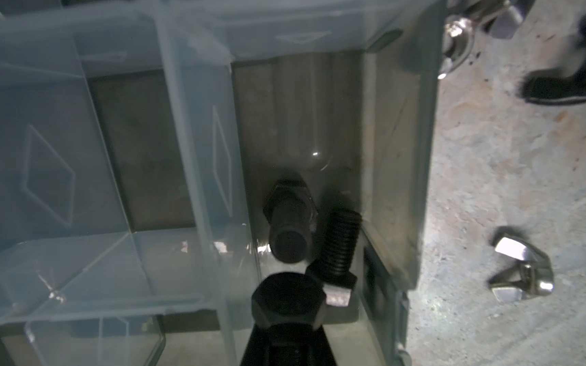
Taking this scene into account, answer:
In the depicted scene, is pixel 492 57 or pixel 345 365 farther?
pixel 345 365

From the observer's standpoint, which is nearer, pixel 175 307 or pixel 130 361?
pixel 175 307

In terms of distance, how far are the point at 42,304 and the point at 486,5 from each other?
190mm

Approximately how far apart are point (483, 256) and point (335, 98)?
0.387ft

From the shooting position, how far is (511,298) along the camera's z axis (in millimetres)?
130

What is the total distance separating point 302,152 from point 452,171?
0.076 m

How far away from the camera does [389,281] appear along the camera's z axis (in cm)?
8.3

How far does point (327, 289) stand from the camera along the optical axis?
105mm

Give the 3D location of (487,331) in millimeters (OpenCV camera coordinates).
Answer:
(123, 88, 146)

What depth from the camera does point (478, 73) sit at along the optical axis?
107mm

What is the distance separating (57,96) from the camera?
102mm

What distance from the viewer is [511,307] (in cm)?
14.1

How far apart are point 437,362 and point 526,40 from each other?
0.176 meters

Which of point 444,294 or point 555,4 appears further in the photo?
point 444,294

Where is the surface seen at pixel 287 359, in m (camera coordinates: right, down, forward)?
(-0.002, 0.053, 0.071)

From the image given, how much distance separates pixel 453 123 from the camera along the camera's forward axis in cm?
11.2

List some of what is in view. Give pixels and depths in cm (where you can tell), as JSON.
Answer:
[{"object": "clear divider", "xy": [188, 160]}, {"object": "black hex-head screw", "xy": [288, 304], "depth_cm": 7.7}, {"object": "silver wing nut", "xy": [522, 273], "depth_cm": 12.9}]

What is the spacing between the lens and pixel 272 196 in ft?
0.334
